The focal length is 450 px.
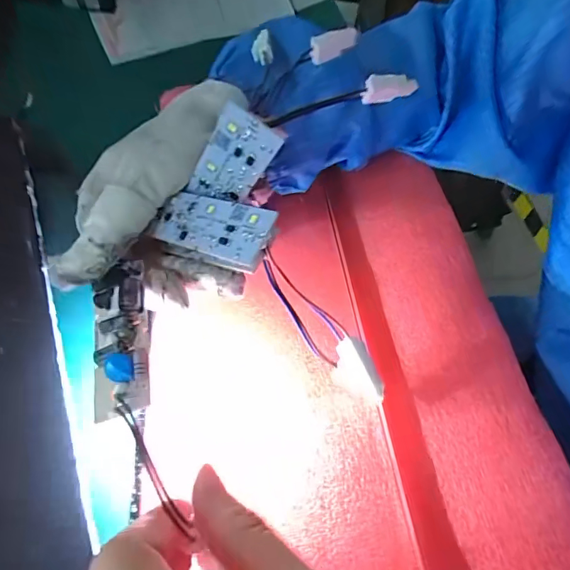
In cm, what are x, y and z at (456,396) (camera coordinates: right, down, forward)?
(8.3, 5.4, 21.7)

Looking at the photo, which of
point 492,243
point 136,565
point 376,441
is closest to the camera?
point 136,565

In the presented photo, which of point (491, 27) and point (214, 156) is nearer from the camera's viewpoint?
point (214, 156)

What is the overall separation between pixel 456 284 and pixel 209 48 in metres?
0.397

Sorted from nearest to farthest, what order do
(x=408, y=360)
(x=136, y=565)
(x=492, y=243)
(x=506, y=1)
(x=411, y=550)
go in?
(x=136, y=565) < (x=411, y=550) < (x=408, y=360) < (x=506, y=1) < (x=492, y=243)

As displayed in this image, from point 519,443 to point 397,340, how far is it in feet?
0.235

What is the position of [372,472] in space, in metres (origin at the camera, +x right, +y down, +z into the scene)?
(0.039, 0.083, 0.199)

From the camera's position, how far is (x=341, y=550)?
181mm

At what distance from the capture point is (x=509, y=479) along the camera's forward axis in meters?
0.194

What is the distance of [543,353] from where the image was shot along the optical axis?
305 mm

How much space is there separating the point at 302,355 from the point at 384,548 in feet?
0.306

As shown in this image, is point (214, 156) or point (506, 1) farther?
point (506, 1)

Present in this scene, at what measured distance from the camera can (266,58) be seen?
0.242 metres

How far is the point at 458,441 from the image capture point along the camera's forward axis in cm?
20.4

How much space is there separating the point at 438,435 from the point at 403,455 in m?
0.019

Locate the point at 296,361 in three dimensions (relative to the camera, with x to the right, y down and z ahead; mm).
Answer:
(6, 40, 234)

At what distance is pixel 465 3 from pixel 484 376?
0.223 meters

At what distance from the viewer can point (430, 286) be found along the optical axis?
254mm

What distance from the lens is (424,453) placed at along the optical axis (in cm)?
20.2

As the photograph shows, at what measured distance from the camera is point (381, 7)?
751 millimetres

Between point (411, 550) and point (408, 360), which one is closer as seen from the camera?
point (411, 550)

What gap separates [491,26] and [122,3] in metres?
0.495

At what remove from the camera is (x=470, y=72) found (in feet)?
0.928
